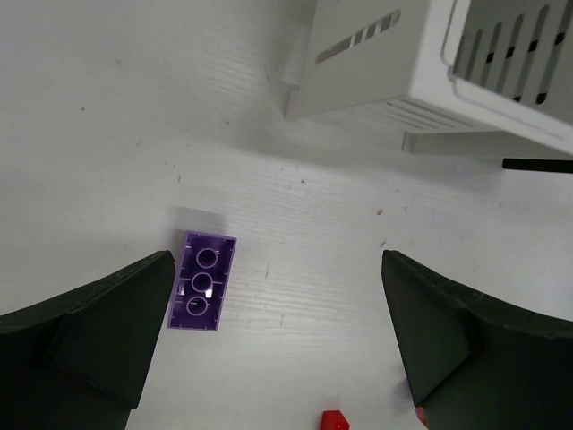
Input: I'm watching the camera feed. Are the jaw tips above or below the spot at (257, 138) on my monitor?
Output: below
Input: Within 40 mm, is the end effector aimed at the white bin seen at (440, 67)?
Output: no
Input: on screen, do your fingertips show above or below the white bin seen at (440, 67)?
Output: below
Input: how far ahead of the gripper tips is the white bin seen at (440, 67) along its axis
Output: 0.037 m
